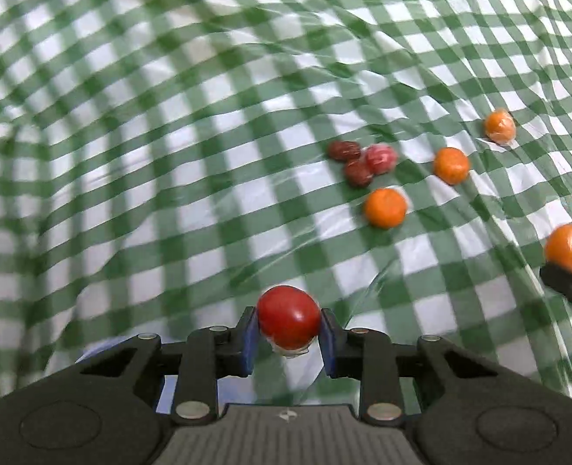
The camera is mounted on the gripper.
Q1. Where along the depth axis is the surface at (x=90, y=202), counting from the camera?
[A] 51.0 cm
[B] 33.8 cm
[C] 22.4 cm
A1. B

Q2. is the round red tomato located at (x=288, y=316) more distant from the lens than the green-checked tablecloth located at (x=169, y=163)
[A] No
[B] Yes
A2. A

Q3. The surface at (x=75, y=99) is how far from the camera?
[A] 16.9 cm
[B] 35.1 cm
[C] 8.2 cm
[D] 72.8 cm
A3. B

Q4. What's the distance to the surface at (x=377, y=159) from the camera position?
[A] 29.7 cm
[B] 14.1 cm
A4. A

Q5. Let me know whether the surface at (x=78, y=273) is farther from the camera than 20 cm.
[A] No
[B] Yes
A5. B

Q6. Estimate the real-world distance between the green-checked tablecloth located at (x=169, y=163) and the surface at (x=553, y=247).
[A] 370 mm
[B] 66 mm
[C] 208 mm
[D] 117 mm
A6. A

